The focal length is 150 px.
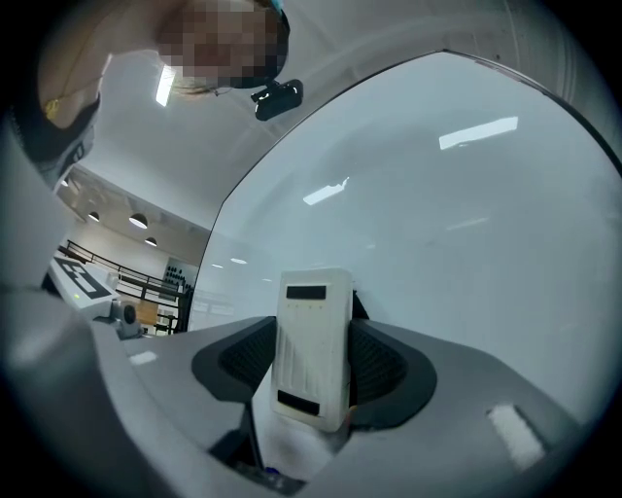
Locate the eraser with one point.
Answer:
(314,345)

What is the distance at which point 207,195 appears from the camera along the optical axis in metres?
2.511
